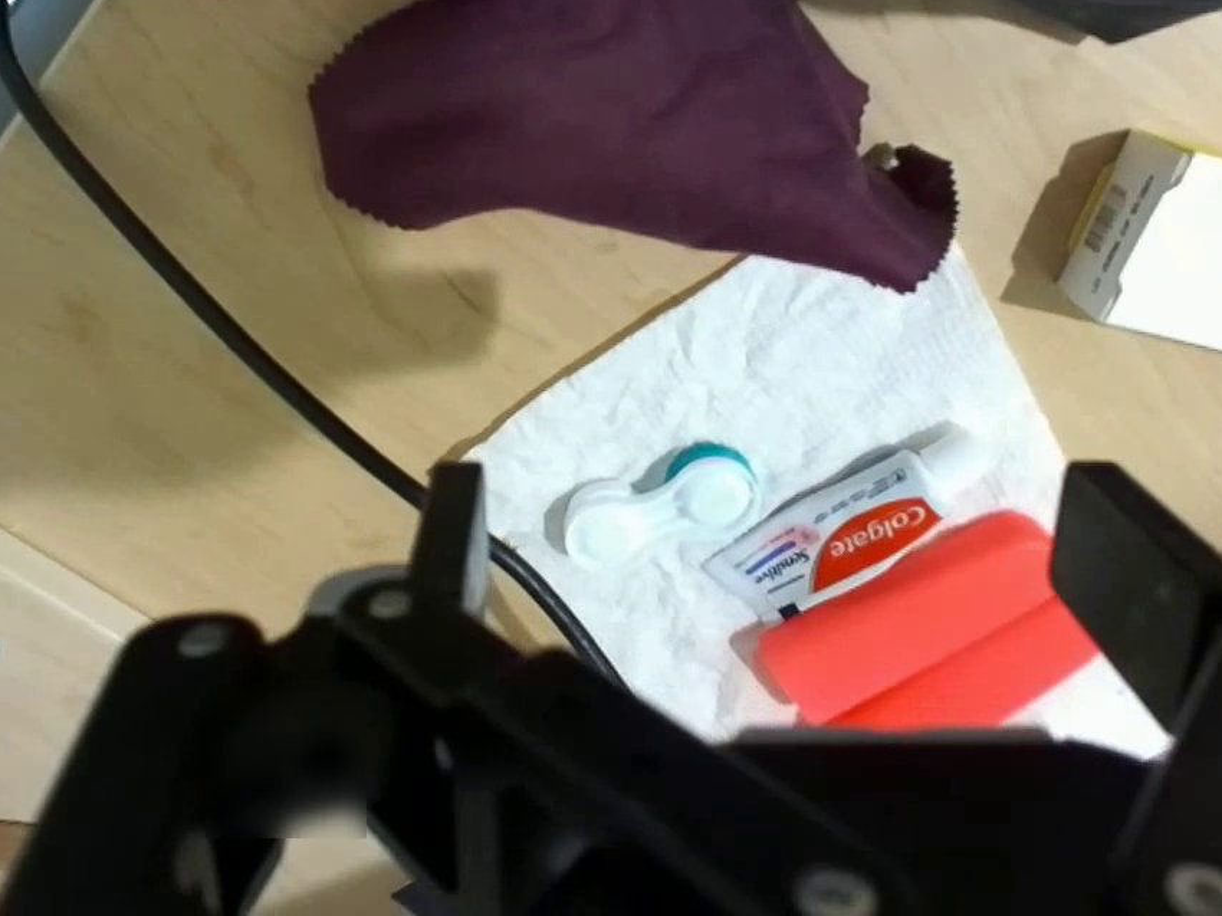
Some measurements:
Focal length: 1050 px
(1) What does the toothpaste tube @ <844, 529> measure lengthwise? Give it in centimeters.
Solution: About 9.8 centimeters.
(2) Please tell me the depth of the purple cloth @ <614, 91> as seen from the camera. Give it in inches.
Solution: About 10.3 inches.
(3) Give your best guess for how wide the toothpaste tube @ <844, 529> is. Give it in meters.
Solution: About 0.036 meters.
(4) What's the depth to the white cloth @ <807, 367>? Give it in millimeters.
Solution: About 337 millimeters.
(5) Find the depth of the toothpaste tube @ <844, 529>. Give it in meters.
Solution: About 0.352 meters.
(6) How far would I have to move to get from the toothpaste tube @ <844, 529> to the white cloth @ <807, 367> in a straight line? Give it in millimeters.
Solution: About 58 millimeters.
